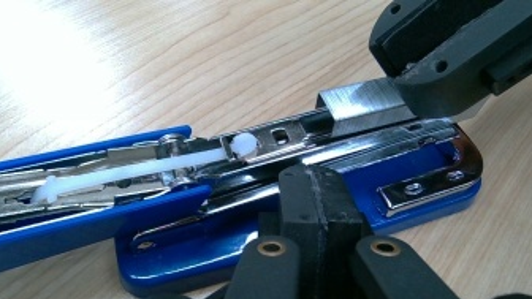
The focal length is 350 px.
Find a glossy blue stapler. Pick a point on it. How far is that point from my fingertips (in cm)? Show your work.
Where the fingertips would meet: pixel (303, 196), depth ≈ 11.2 cm
Glossy blue stapler: pixel (168, 192), depth ≈ 9.1 cm
Ahead = object depth − fingertip depth = 9.1 − 11.2 = -2.1 cm
Right of the fingertips ≈ -3.7 cm
Down from the fingertips ≈ -0.1 cm
Distance = √(ahead² + right² + down²) = √((-2.1)² + (-3.7)² + (-0.1)²) = 4.3 cm
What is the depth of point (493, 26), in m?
0.08
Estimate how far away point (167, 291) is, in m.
0.10
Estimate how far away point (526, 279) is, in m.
0.12
